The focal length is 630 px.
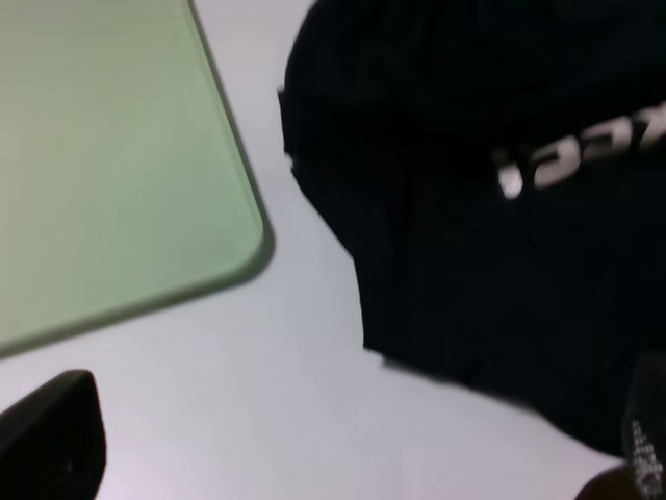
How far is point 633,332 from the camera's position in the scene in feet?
1.288

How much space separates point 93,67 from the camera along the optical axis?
0.534m

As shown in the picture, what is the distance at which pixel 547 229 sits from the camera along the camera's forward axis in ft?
1.430

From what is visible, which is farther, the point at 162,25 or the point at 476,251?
the point at 162,25

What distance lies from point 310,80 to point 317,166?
6.3 centimetres

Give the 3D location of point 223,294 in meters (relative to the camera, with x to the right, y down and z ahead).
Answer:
(-0.072, 0.032, 0.420)

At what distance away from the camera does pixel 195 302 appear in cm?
41.7

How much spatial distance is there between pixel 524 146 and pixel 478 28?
0.339ft

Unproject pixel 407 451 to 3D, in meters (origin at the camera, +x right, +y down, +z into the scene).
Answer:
(0.043, 0.117, 0.363)

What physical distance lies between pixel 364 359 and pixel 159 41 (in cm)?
33.7

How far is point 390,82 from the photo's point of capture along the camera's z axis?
460 millimetres

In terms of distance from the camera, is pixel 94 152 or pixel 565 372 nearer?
pixel 565 372

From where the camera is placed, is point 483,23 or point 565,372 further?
point 483,23

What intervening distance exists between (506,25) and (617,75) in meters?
0.092

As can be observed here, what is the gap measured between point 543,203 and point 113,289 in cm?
30.0

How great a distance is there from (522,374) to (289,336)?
0.143m

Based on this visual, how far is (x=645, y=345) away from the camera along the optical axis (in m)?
0.388

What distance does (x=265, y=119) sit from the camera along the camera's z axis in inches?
19.67

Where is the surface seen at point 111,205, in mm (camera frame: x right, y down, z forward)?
(-158, -29, 458)

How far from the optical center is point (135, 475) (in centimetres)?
36.1

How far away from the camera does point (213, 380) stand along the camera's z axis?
1.275 feet
